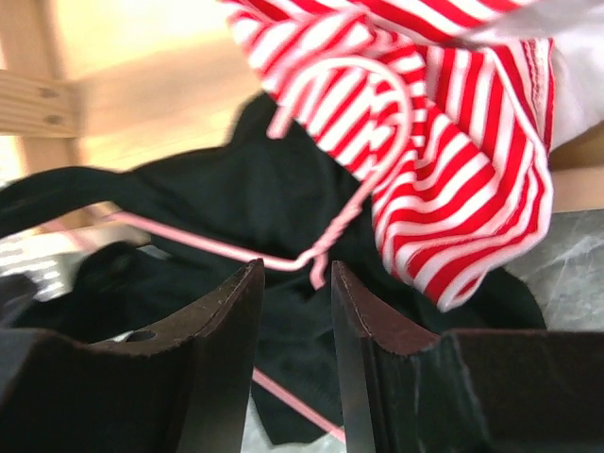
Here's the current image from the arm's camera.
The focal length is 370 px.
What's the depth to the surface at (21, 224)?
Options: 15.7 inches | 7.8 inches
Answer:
7.8 inches
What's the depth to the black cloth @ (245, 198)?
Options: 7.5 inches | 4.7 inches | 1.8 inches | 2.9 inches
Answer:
7.5 inches
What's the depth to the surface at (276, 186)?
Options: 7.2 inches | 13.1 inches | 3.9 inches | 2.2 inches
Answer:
7.2 inches
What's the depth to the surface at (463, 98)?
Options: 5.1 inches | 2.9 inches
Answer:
5.1 inches
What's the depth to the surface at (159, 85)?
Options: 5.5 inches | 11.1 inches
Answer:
11.1 inches
